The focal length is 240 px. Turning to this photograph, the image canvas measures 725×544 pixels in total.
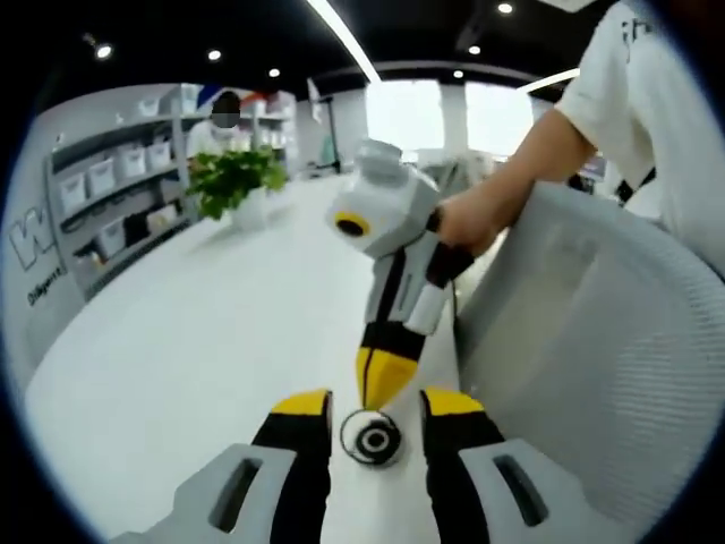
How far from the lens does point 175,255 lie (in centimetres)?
64.7

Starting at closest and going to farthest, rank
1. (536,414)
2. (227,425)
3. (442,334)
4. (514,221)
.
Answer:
(536,414)
(227,425)
(514,221)
(442,334)

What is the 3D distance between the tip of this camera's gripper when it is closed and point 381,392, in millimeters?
42

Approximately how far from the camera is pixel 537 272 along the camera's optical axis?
0.609ft

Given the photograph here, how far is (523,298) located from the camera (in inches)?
7.82

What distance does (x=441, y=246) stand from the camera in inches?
6.39

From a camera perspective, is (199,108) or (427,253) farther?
(199,108)

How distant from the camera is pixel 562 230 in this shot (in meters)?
0.16

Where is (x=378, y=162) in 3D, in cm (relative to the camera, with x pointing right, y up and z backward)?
(0.6, 8.0, -15.3)

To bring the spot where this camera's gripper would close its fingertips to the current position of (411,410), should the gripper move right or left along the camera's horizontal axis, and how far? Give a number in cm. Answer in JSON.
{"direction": "right", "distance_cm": 3.3}

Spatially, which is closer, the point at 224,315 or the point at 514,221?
the point at 514,221

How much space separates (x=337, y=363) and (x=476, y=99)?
17.668ft

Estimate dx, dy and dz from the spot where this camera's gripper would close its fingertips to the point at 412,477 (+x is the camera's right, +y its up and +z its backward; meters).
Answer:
(0.029, -0.094, -0.021)

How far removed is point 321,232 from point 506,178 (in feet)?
1.61

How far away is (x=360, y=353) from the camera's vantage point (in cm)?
18.7

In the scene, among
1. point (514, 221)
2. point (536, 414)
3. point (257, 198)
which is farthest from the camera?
point (257, 198)

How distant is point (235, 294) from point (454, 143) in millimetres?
4999

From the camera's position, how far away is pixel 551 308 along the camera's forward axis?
163mm

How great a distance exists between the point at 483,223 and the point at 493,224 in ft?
0.05

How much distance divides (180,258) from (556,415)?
91.4cm

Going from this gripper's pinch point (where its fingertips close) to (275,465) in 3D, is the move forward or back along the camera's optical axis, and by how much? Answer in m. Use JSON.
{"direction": "back", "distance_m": 0.065}

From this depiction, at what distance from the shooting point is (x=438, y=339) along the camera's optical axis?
0.26m

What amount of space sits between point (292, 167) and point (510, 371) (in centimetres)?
450.2

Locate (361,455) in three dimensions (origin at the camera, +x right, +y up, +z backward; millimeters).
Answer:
(-6, -131, -145)

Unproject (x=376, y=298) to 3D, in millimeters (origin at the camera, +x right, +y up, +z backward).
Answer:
(5, -16, -203)

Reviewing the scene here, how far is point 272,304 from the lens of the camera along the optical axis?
0.35m
